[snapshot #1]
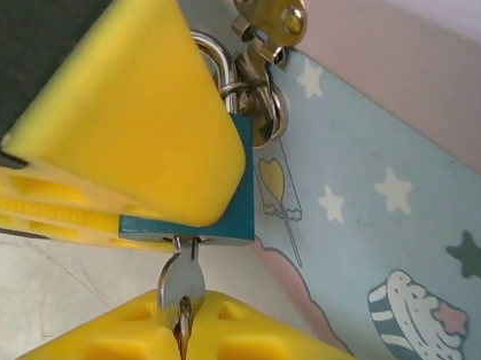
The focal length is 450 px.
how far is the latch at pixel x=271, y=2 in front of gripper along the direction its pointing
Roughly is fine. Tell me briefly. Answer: 2 centimeters in the pointing direction.
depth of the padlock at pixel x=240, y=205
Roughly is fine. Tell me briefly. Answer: Close to 8 centimeters.
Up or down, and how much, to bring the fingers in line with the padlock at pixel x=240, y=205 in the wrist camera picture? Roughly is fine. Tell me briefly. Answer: Approximately 3 centimeters up.
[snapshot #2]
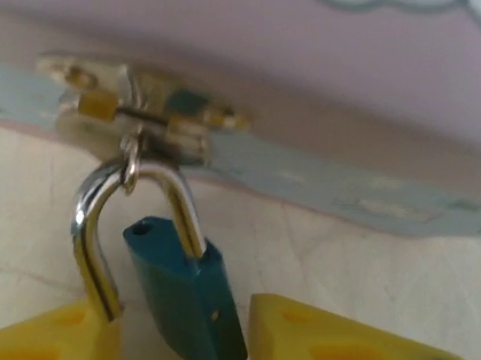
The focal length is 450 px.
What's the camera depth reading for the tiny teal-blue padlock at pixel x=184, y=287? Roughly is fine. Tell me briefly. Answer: Looks like 8 centimeters.
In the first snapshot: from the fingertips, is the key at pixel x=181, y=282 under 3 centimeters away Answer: yes
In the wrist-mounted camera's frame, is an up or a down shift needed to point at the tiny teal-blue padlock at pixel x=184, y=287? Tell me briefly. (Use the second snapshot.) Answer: Go up to aim at the tiny teal-blue padlock at pixel x=184, y=287.
